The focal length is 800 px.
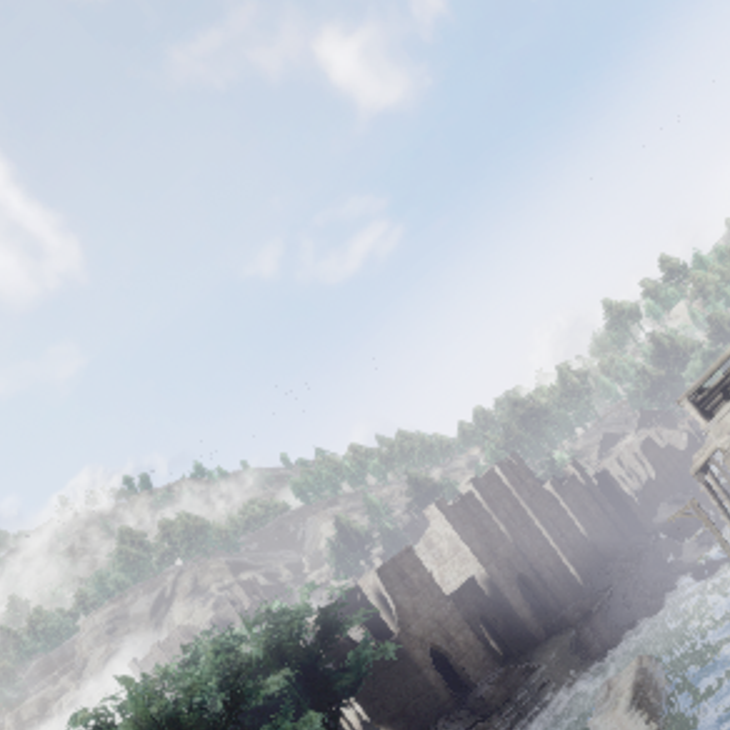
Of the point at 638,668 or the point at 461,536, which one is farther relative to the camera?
the point at 461,536

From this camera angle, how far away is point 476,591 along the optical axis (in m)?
56.0

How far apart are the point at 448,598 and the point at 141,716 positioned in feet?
76.7

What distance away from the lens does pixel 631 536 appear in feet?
229

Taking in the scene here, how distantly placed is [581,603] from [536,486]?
12.5 m

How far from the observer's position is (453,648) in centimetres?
4970

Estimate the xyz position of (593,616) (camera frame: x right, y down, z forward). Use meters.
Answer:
(16.67, 18.36, 54.58)

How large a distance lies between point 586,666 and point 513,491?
20872 millimetres

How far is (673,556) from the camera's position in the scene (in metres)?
58.6

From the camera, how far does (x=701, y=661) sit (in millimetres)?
31893

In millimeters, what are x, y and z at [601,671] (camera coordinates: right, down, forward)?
(13209, 17191, 41657)

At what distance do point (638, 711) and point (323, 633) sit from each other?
65.6ft

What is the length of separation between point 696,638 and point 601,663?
885 centimetres

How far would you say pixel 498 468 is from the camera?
211 feet

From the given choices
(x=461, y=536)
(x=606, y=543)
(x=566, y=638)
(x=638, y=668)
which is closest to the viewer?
(x=638, y=668)

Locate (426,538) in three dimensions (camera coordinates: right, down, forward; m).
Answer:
(4.89, 13.16, 58.83)

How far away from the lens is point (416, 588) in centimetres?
5112

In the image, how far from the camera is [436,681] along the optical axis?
47261mm

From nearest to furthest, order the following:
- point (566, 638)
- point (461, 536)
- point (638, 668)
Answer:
point (638, 668)
point (566, 638)
point (461, 536)

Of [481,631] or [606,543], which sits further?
[606,543]

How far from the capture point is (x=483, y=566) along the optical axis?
184 feet

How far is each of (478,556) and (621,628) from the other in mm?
12184
